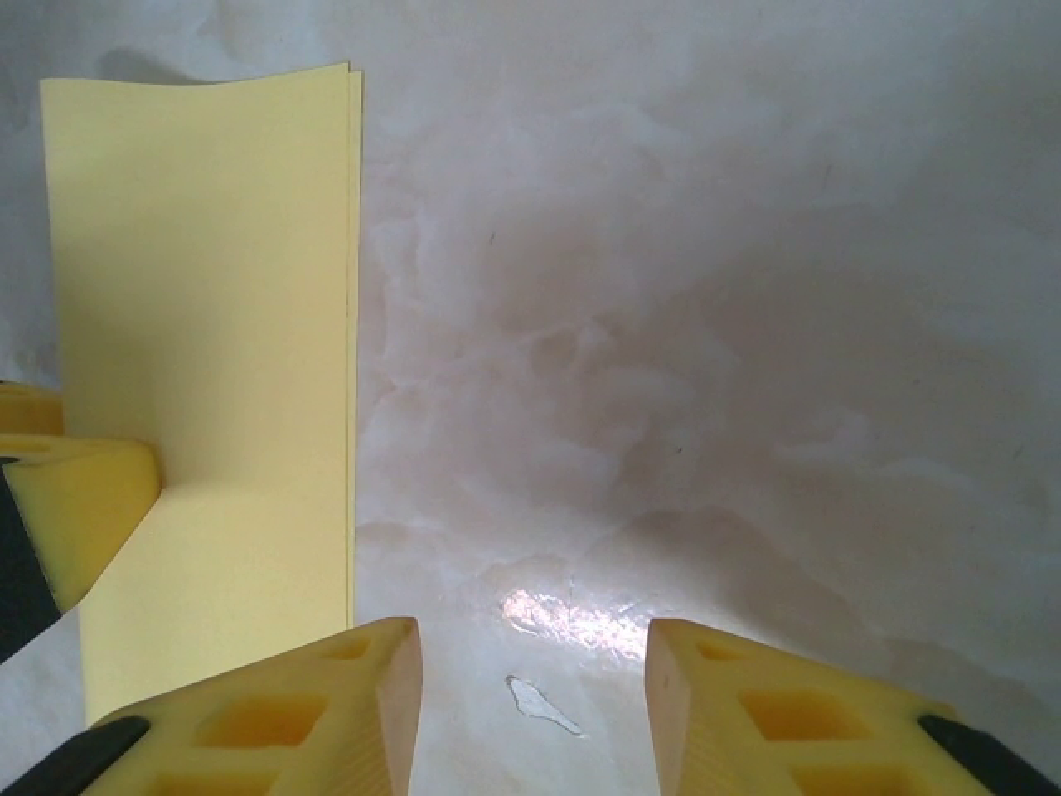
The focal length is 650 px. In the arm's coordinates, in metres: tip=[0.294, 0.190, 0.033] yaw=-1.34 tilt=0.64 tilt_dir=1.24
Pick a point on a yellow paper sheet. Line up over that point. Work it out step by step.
Yellow paper sheet: at (204, 199)
Where the gripper would land: (607, 593)
Offset right in the picture ≈ -0.105 m
Offset up in the picture ≈ 0.076 m
Picture right, in the arm's axes = (cos(yaw), sin(yaw)) = (cos(-1.34), sin(-1.34)) = (0.229, -0.973)
Picture up, in the arm's axes = (-sin(yaw), cos(yaw)) = (0.973, 0.229)
Move = offset right × picture right + offset up × picture up = -0.105 × (0.229, -0.973) + 0.076 × (0.973, 0.229) = (0.050, 0.120) m
New position = tip + move = (0.294, 0.190) + (0.050, 0.120) = (0.344, 0.310) m
Length of the move = √(0.050² + 0.120²) = 0.130 m
Already lined up (within 0.02 m)? 0.130 ≥ 0.02, so no
